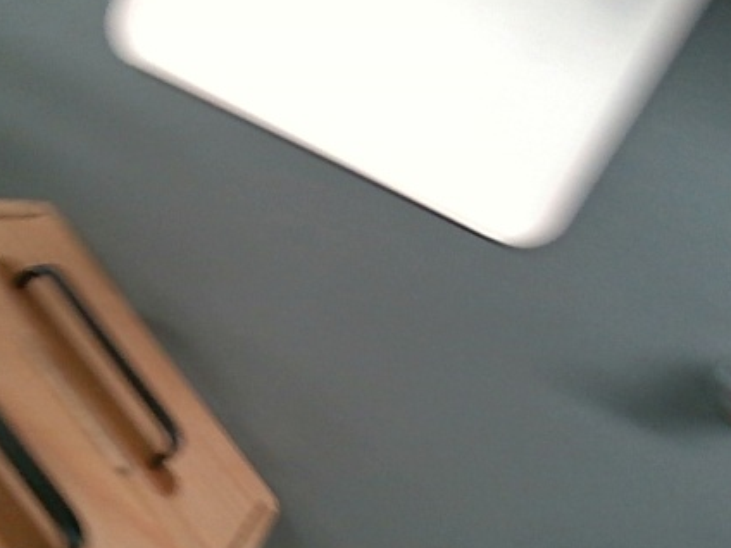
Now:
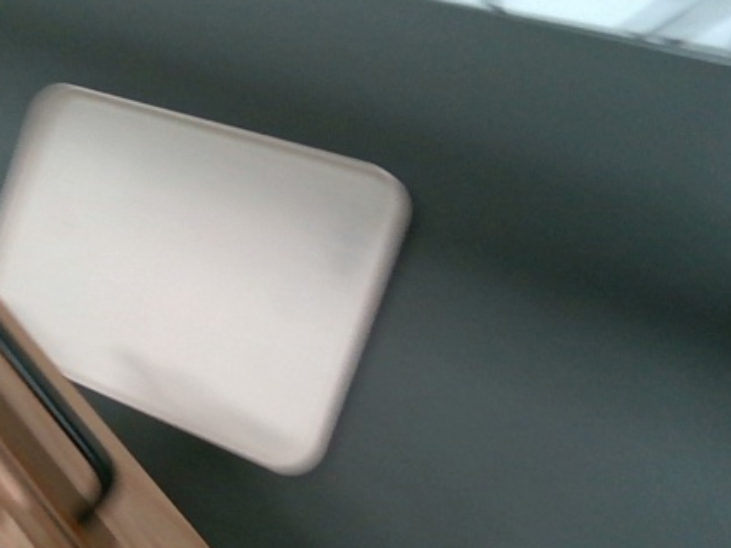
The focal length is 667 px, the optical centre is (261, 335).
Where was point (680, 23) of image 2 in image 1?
out of view
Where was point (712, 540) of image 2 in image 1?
out of view
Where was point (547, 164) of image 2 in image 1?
out of view
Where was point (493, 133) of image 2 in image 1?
out of view
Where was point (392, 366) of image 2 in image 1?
[660, 131]
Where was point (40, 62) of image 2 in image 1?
out of view
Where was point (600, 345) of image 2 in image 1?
out of view
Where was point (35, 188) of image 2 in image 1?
out of view
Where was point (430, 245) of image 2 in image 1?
out of view
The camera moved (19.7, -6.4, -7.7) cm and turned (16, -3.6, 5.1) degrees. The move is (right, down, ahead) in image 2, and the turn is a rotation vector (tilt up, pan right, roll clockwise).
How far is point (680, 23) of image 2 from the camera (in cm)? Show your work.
Same point in image 1: out of view, so can't triangulate
Estimated depth ≈ 50.2 cm
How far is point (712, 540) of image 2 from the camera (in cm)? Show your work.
Same point in image 1: out of view, so can't triangulate
Estimated depth ≈ 47.8 cm
